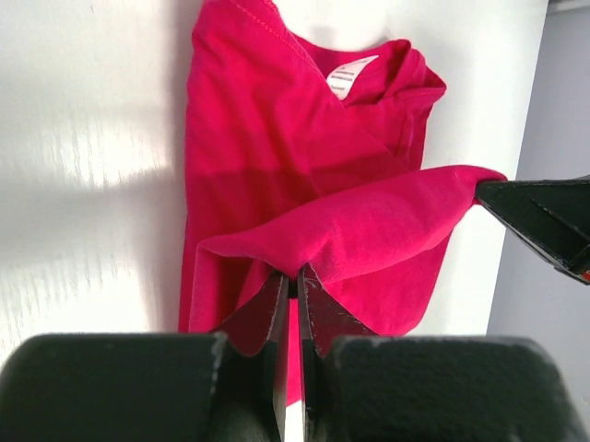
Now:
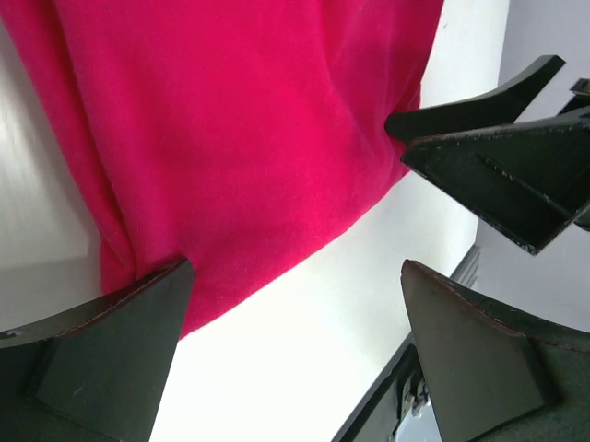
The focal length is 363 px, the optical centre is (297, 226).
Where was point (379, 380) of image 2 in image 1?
out of view
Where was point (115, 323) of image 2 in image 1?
on the gripper
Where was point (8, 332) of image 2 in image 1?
on the gripper
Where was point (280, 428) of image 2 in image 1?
out of view
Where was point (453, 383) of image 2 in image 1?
on the gripper
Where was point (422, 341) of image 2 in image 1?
on the gripper
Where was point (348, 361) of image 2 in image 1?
out of view
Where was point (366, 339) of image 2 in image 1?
out of view
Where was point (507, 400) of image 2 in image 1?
on the gripper
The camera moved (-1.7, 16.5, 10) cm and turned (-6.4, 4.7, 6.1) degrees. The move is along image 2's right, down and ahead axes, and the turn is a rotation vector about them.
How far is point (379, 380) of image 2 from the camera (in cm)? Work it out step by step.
In image 1: out of view, so can't triangulate
Depth by eye ≈ 37.6 cm
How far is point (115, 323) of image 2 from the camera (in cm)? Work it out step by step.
In image 1: it moves with the camera, so can't triangulate
Depth by eye ≈ 9.1 cm
